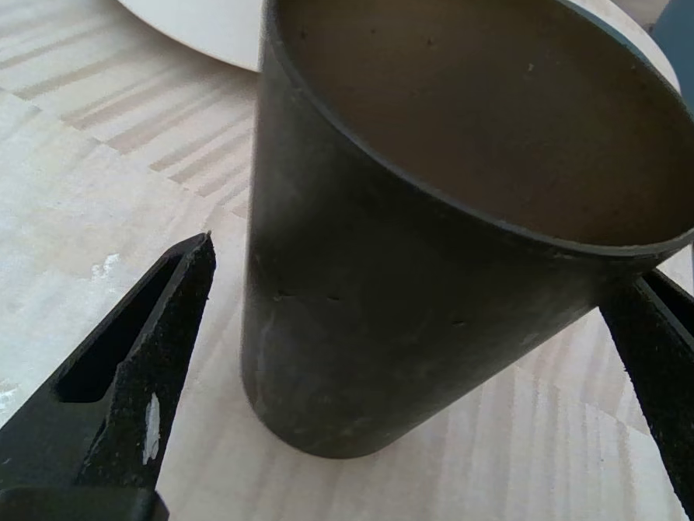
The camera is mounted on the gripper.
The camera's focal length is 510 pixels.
### Find the distance between the surface at (303,189) and the camera.
9.2cm.

### Find the distance between the surface at (396,243) and the camera.
8.5cm.

### Find the distance between the surface at (77,207) and the camera.
19.1cm.

### Find the distance between the surface at (601,333) and the camera.
21.6cm.

### Find the distance between the surface at (203,29) and the camera.
23.8cm.

### Find the distance between the surface at (78,423) and the camera.
9.3cm.

### Distance of the surface at (15,331) from camera < 29cm?
Yes.

